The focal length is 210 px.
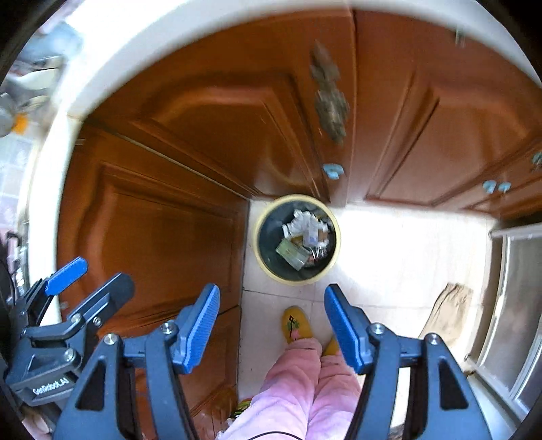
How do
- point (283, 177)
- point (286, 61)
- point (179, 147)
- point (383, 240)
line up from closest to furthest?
point (286, 61), point (179, 147), point (283, 177), point (383, 240)

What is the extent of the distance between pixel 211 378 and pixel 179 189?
0.631m

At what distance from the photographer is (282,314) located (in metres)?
0.757

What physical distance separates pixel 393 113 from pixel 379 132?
45 mm

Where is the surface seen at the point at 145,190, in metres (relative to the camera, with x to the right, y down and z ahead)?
(-0.243, -0.080, 0.339)

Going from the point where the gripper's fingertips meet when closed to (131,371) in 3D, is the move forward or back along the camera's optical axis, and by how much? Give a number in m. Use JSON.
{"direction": "back", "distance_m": 0.066}

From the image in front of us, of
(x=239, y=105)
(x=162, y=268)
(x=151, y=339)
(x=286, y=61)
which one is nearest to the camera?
(x=151, y=339)

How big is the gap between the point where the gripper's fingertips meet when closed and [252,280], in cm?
70.2

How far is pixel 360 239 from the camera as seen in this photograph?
2.306ft

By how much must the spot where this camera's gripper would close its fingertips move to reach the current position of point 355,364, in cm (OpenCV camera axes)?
(3.3, 1.8, -6.2)

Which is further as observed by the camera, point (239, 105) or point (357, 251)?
point (357, 251)

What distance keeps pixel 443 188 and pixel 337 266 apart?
1.514 ft

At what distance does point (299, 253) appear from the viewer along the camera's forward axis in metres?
0.678

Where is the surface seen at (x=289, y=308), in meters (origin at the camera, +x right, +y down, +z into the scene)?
(0.067, 0.291, 0.749)

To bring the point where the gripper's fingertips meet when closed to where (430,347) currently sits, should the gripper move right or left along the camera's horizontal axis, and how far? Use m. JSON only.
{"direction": "right", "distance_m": 0.068}

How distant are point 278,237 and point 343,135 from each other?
0.514 metres

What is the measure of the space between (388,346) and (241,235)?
721mm

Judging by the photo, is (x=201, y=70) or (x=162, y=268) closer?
(x=201, y=70)

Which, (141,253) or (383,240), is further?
(383,240)

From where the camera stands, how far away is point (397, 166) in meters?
0.328

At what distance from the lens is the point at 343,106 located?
0.557ft

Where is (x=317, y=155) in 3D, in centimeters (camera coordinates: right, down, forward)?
(7.3, -12.2, 31.1)

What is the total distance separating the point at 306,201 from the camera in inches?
22.26

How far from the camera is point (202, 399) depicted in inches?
20.15

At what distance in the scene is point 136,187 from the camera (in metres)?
0.317

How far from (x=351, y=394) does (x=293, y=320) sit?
0.356m

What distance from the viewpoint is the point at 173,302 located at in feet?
1.412
